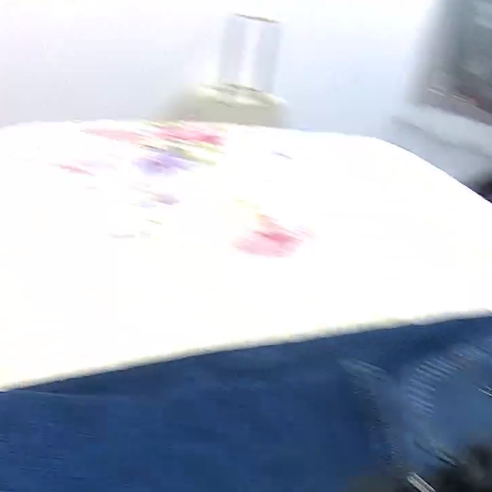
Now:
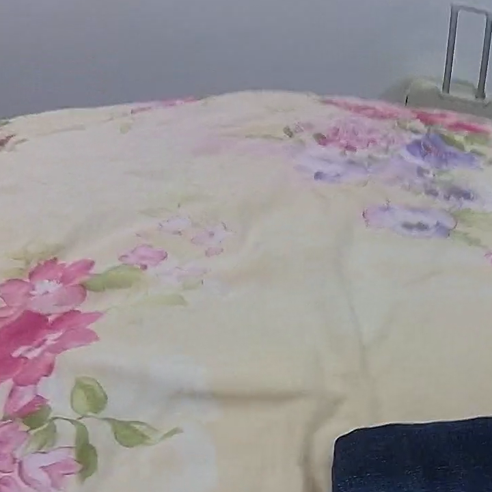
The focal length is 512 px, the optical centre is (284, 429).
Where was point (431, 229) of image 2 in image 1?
[128, 234]
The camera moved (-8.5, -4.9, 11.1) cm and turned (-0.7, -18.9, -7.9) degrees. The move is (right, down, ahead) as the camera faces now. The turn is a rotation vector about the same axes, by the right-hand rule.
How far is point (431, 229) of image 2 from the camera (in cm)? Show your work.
In image 1: (128, 234)
Lens distortion: too large to triangulate
Depth ≈ 37.0 cm
